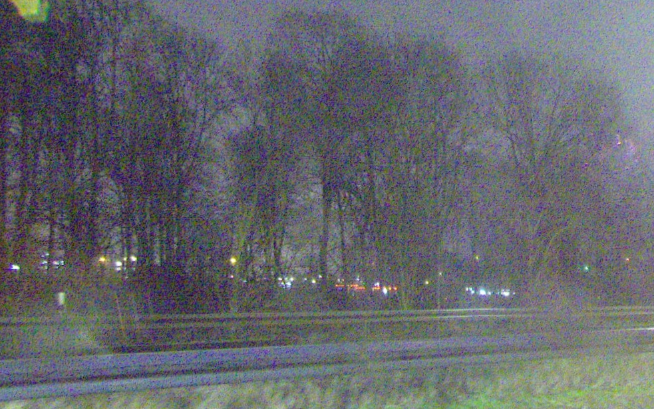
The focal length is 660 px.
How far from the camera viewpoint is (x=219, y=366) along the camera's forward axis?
5.92 m

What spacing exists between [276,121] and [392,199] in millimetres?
6386

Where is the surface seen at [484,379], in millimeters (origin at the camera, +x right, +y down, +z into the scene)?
(1763, 1880, 7085)

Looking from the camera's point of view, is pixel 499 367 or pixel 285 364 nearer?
pixel 285 364

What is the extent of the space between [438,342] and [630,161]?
126ft

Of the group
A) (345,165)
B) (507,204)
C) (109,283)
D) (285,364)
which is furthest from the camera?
(345,165)

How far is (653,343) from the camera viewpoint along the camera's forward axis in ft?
26.4

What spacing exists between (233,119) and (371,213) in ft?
26.4

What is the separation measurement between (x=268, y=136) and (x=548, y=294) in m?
12.1

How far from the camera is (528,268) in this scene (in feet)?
81.3

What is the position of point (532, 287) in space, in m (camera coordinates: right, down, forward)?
(7.84, 3.00, 24.11)

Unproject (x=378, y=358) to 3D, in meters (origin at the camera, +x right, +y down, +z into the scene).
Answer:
(0.52, 1.49, 6.50)

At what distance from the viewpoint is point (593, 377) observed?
7.48 m

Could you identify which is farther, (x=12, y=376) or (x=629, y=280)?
(x=629, y=280)

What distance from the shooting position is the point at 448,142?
977 inches

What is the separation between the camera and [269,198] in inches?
972

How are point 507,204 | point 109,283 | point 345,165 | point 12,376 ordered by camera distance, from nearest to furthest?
point 12,376, point 109,283, point 507,204, point 345,165

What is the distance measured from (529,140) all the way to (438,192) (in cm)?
404

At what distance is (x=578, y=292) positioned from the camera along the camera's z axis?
24470 millimetres

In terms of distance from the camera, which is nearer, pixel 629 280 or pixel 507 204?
pixel 507 204

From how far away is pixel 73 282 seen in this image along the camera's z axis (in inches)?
743

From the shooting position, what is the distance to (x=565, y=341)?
7512 mm

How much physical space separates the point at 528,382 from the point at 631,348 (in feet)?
6.43
